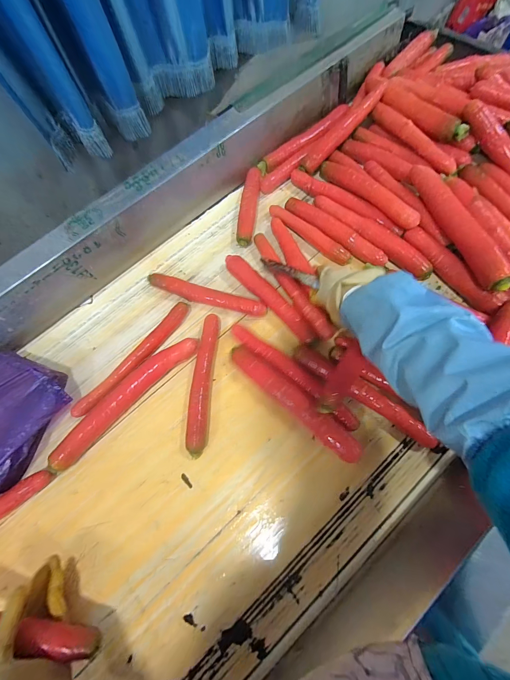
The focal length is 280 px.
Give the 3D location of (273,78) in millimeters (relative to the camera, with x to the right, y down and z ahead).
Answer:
(39, -541, 579)

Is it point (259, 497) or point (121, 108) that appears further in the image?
point (121, 108)

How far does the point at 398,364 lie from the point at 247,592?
378mm

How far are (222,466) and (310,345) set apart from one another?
0.819ft

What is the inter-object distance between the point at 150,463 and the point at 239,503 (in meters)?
0.162

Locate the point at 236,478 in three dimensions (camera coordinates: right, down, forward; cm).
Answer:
(-3.0, 22.4, 45.2)

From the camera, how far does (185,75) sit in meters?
1.129

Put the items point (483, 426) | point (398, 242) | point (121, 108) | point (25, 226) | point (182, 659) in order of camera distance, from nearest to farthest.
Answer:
point (483, 426) < point (182, 659) < point (398, 242) < point (121, 108) < point (25, 226)

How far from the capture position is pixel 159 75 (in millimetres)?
1088

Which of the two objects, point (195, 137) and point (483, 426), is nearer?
point (483, 426)

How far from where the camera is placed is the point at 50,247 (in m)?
0.502

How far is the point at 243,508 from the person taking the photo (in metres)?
0.434

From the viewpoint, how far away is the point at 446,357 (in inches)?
10.84

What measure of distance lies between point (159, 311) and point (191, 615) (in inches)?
19.26

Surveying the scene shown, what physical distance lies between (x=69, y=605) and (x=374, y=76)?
1.194 meters

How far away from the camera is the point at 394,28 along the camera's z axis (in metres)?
0.664

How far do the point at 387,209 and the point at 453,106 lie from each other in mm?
274

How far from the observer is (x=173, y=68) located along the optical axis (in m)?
1.096

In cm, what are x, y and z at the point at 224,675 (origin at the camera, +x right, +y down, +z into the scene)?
(-4.0, 44.0, 36.7)

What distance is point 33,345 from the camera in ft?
1.853

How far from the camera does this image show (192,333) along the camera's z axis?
0.553 metres

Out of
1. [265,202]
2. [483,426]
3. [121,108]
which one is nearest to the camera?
[483,426]
